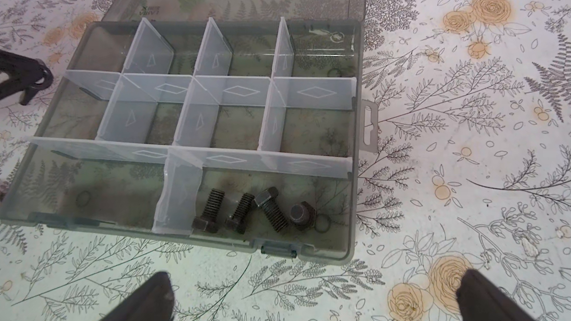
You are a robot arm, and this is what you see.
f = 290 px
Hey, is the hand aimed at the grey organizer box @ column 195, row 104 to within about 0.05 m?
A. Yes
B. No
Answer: B
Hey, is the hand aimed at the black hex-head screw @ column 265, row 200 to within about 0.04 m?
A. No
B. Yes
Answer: A
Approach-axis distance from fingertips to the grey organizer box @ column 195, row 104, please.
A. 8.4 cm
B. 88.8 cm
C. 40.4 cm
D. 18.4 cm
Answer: D
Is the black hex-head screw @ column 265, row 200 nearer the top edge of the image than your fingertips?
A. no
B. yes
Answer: B
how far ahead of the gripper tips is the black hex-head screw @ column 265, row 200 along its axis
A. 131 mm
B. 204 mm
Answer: A
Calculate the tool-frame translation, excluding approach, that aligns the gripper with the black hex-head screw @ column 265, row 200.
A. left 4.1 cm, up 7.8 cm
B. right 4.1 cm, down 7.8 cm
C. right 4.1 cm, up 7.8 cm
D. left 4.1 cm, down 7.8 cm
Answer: D
